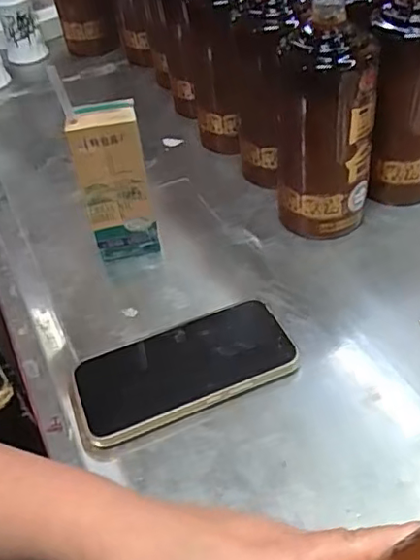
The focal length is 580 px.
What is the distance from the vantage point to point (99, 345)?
450 mm

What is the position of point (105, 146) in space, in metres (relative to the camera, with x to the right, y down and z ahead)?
(-0.081, -0.103, 0.451)

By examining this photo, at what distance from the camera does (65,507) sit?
276mm

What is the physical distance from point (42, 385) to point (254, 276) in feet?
0.633

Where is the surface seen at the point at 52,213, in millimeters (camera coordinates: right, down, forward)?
(-159, -68, 594)

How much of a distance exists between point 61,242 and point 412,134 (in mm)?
335

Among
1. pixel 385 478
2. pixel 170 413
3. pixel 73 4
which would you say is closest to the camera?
pixel 385 478

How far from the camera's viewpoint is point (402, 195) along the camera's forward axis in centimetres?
54.5

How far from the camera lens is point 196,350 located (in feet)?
1.397

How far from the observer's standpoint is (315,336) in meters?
0.438

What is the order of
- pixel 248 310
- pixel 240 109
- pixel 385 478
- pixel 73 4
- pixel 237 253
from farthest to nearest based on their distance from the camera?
pixel 73 4, pixel 240 109, pixel 237 253, pixel 248 310, pixel 385 478

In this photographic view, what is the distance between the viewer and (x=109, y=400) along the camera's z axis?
399 millimetres

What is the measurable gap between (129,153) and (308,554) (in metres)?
0.325

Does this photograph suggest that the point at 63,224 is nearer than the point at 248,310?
No

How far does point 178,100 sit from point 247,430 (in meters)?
0.453

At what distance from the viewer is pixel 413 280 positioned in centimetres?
47.2

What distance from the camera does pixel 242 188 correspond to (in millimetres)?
590

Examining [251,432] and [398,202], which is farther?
[398,202]

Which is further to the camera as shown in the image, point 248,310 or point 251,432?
point 248,310

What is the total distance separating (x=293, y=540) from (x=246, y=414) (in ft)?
0.484

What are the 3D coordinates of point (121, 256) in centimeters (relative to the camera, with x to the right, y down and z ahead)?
(-8.0, -2.1, 52.5)

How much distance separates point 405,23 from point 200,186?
24.5 cm

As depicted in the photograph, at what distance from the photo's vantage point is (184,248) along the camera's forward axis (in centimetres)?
53.0
